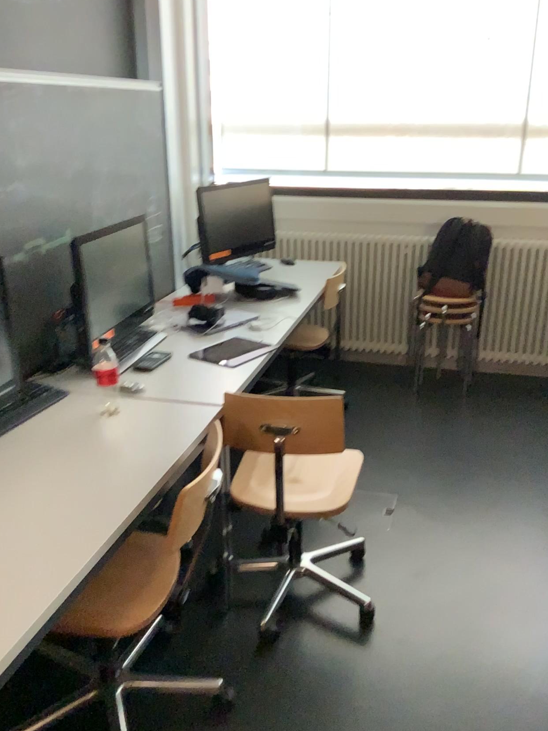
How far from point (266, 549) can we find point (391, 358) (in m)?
2.15

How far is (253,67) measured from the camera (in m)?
4.44

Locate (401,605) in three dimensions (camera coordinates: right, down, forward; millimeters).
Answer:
(424, 799, 2317)

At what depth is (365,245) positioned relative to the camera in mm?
4352

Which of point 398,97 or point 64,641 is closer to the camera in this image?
point 64,641

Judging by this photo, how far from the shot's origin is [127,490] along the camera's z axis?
163 cm

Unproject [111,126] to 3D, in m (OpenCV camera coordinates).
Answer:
(-0.63, -0.93, 2.75)

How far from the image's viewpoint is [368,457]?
3.36 metres

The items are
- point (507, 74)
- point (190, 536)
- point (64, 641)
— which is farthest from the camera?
point (507, 74)

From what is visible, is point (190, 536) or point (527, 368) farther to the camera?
point (527, 368)

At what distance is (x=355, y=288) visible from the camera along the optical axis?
14.5 ft

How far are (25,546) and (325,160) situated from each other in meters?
3.59

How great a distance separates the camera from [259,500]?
223cm

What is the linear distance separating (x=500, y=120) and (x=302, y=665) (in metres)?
3.36

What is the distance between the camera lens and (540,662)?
2068 mm

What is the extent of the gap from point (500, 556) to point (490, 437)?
1045mm

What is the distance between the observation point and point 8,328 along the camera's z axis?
1.95 meters

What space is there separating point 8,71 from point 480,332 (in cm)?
310

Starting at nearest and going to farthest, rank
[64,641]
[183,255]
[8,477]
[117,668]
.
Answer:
[8,477] < [117,668] < [64,641] < [183,255]

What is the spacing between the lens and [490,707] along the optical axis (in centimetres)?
192

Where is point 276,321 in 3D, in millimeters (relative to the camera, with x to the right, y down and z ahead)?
(9, -179, 2887)

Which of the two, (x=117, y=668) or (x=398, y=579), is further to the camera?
(x=398, y=579)

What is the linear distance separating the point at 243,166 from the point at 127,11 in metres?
1.52
